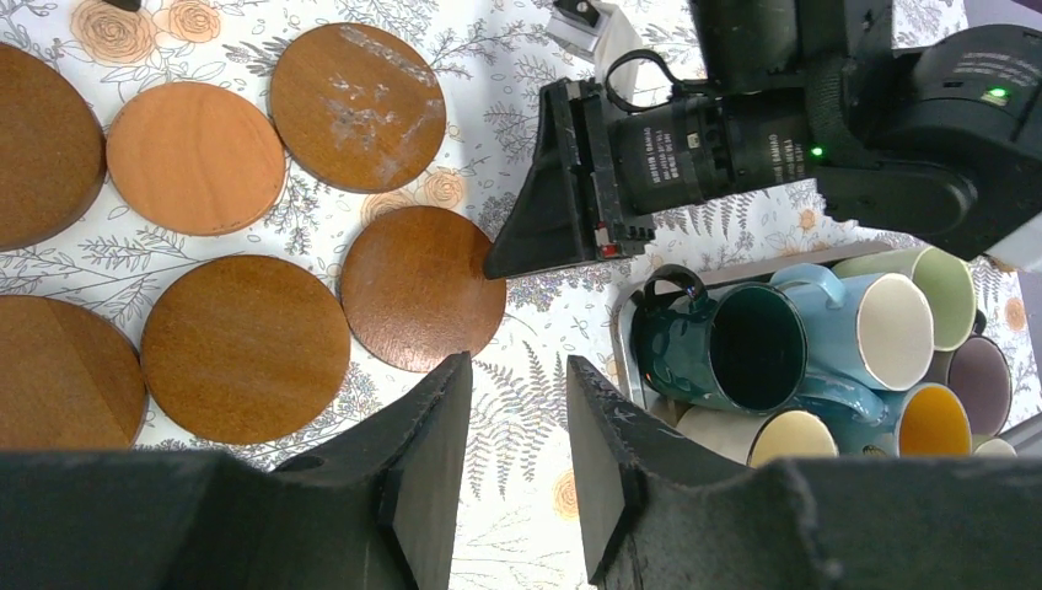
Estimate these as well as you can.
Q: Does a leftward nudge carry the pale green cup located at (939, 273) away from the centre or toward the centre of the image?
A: Toward the centre.
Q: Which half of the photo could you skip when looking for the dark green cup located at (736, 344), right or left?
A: Left.
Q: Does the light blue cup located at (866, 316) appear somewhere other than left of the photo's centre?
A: Yes.
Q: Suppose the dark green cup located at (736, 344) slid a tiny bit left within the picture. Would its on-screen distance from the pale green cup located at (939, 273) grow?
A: Yes.
